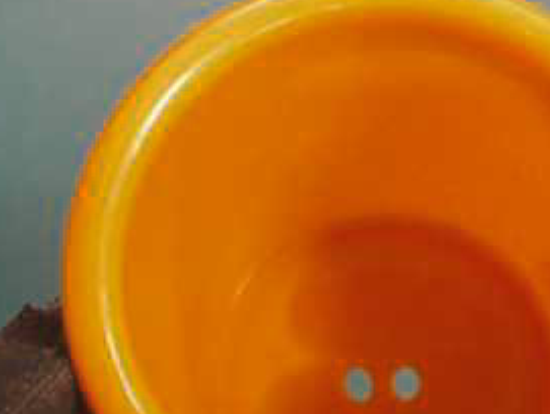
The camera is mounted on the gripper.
Query: So how far away from us is the spot at column 301, row 279 in this picture (centimeters)? A rough figure will do. Say it as you would aloud.
Result: Sixteen centimetres
Query: Point to the cup.
Result: column 378, row 272
